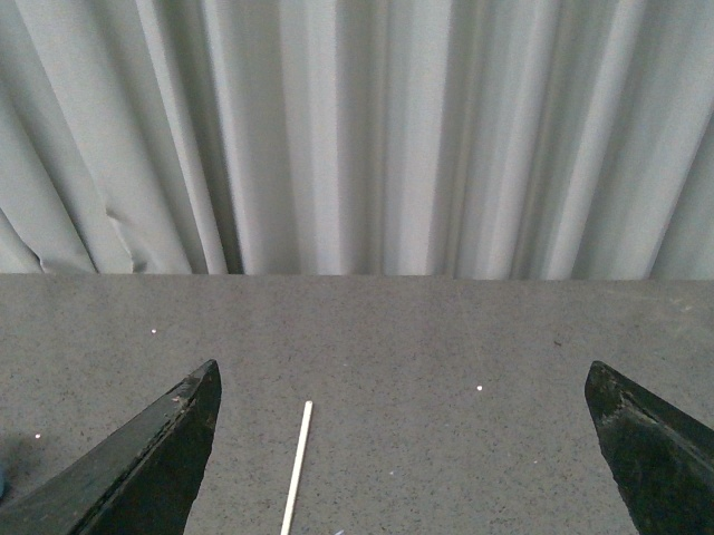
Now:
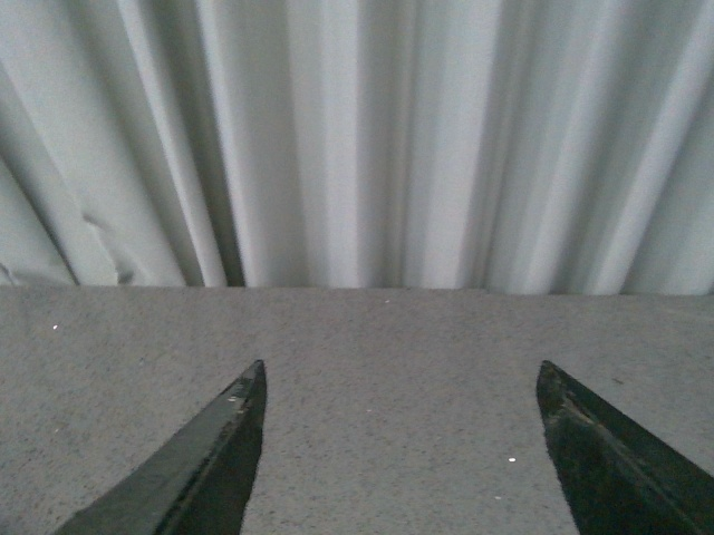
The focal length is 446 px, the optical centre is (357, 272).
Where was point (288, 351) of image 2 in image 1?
[279, 322]
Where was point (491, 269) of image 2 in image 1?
[458, 258]
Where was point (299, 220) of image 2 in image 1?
[291, 215]
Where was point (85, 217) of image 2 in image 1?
[108, 212]
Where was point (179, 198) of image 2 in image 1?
[187, 196]
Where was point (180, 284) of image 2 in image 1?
[186, 272]
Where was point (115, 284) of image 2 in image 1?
[130, 272]
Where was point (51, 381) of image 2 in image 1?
[79, 345]
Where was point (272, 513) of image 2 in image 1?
[263, 436]
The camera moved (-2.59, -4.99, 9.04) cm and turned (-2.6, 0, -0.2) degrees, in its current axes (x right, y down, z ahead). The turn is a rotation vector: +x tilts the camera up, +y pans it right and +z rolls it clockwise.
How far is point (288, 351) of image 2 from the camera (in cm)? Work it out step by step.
In image 1: (279, 322)
Lens distortion: small
Without the rotation = (279, 322) rotated by (2.6, 0, 0.2) degrees = (279, 301)
Parallax in y = 301 - 351 = -50 px
Pixels from centre = 301 - 272 = 29 px
Depth = (focal length * move down - pixels from centre * move ahead) / parallax = (446 * (-4.99) - 29 * 9.04) / (-50) = (-2225.54 - 262.16) / (-50) = -2487.7 / (-50) = 49.8 cm
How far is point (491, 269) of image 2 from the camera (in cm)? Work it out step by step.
In image 1: (458, 258)
Lens distortion: small
Without the rotation = (458, 258) rotated by (2.6, 0, 0.2) degrees = (458, 238)
Parallax in x = 458 - 491 = -33 px
Pixels from centre = 458 - 357 = 101 px
Depth = (focal length * move right - pixels from centre * move ahead) / parallax = (446 * (-2.59) - 101 * 9.04) / (-33) = (-1155.14 - 913.04) / (-33) = -2068.18 / (-33) = 62.7 cm
